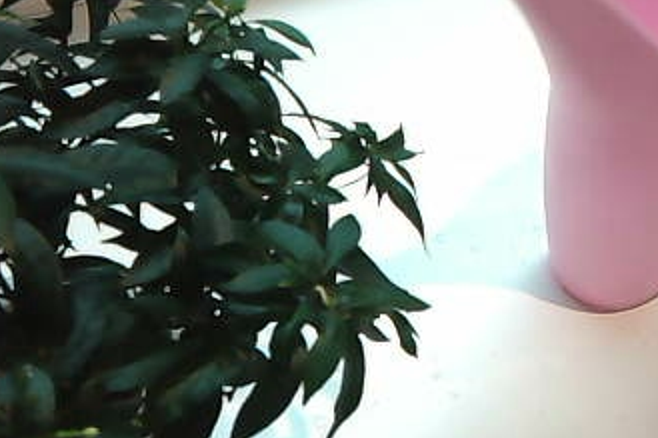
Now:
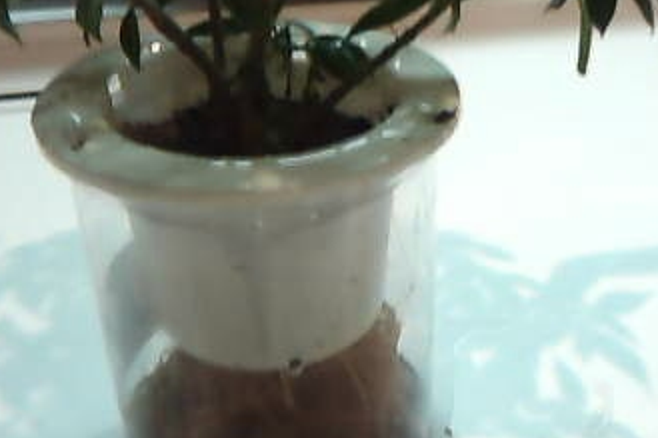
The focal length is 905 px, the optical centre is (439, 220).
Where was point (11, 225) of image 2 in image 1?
out of view
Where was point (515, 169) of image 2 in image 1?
hidden
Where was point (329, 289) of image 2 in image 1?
out of view
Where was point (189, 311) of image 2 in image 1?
out of view
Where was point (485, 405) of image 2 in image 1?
out of view
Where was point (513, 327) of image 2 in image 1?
hidden
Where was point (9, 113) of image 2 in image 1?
out of view
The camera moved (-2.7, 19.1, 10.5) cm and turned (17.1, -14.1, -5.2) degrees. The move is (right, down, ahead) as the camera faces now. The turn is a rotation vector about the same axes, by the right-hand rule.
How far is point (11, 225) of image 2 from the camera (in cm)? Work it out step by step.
Same point in image 1: out of view, so can't triangulate
Depth by eye: about 44.2 cm
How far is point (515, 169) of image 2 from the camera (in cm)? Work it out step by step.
Same point in image 1: hidden, so can't triangulate
Depth by eye: about 50.0 cm
